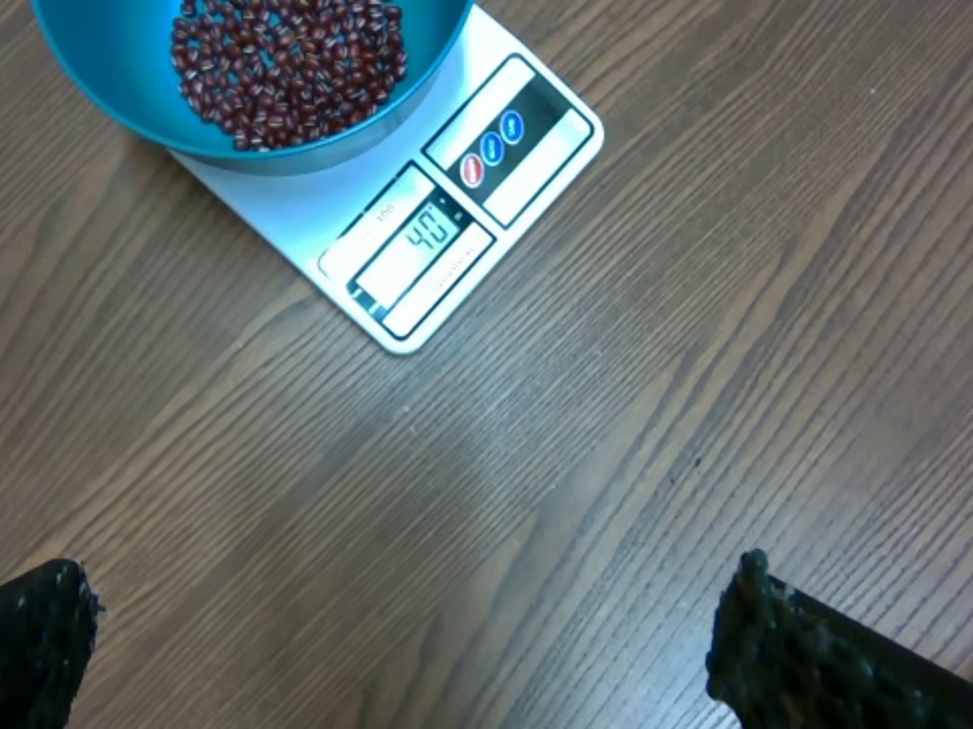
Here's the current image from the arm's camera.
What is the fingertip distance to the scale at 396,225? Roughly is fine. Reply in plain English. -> Distance from the claw tips to the scale at 396,225 is estimated at 24 centimeters.
